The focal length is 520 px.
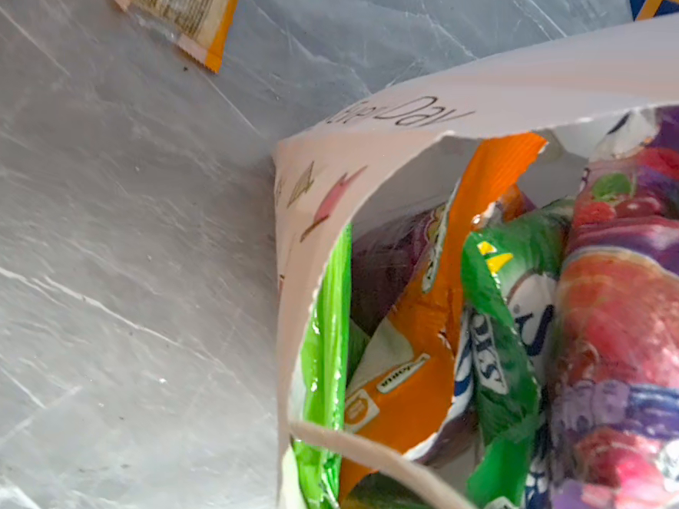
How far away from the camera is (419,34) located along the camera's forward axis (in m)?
0.454

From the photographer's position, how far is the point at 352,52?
412 millimetres

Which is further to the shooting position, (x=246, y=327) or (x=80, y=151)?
(x=246, y=327)

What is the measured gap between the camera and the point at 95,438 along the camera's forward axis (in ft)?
0.916

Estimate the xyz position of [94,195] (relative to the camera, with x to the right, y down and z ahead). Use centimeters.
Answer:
(-14.8, -3.3, 29.5)

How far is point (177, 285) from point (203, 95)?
12.1cm

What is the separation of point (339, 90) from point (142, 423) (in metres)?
0.264

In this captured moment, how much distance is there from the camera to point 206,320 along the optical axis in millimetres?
322

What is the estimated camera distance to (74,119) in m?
0.294

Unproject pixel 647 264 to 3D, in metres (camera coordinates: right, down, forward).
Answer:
(0.080, 0.002, 0.145)

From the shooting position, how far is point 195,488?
0.305m

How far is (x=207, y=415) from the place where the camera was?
314 millimetres

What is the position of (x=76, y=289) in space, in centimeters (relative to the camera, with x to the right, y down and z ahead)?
(-15.2, 1.9, 28.3)

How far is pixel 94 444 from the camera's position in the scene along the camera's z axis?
278 millimetres

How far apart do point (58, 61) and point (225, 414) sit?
0.226 metres

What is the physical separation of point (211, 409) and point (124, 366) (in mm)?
59

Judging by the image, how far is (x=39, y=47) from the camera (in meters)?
0.289

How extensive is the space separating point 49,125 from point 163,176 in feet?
0.230
